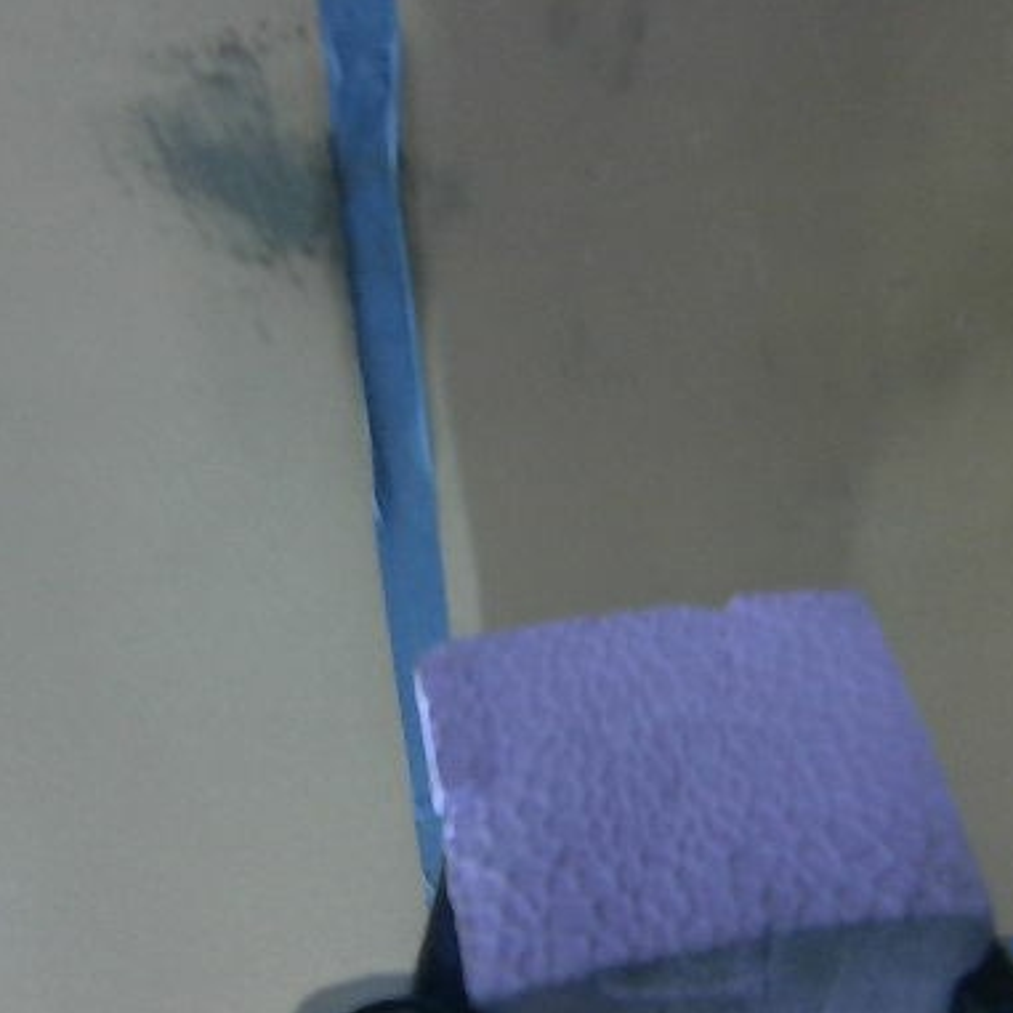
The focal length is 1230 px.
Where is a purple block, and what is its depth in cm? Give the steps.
Position in the image: (692, 796)
Edge pixels: (451, 898), (965, 832)
Apparent span = sqrt((965 - 451)^2 + (898 - 832)^2) = 518 px
Physical span ≈ 5.3 cm
Depth = focal length * physical span / apparent span = 1230 * 5.3 / 518 = 12.6 cm
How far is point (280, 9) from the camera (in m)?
0.16
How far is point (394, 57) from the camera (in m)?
0.16
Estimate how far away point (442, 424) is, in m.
0.19
